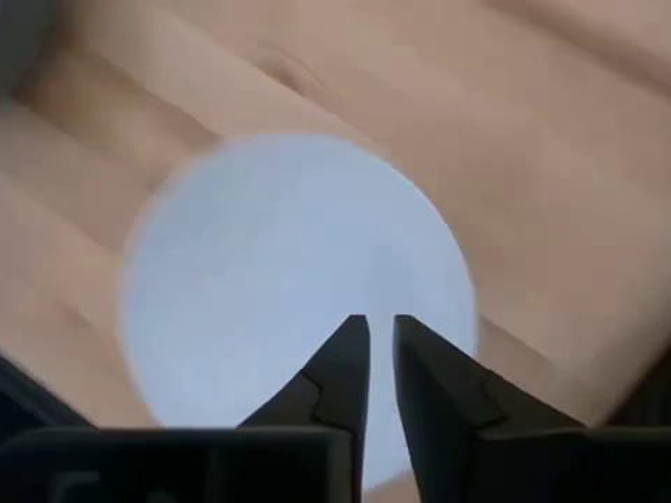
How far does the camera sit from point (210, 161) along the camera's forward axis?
0.196 metres

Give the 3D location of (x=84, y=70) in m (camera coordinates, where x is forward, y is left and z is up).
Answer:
(0.271, 0.149, 0.107)

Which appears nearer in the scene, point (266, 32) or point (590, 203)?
point (590, 203)

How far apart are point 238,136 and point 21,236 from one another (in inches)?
6.30

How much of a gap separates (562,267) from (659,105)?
0.086m

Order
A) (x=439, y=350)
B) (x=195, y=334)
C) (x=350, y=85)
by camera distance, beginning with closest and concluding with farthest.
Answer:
(x=439, y=350) < (x=195, y=334) < (x=350, y=85)

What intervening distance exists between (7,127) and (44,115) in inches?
1.12

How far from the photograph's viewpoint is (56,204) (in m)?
0.283

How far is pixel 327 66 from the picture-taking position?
238 millimetres

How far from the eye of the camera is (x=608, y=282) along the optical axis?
21.6 cm

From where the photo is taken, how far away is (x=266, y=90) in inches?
9.71

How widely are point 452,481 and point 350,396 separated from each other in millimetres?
21

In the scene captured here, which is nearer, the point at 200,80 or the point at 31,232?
the point at 200,80

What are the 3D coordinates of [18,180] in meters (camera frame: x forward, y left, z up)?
(0.288, 0.199, 0.044)

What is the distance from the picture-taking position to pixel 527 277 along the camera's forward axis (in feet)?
0.734

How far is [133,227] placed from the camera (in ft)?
0.891

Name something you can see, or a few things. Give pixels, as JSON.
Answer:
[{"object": "white bowl", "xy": [277, 280]}]

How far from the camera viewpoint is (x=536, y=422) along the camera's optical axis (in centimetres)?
5.9
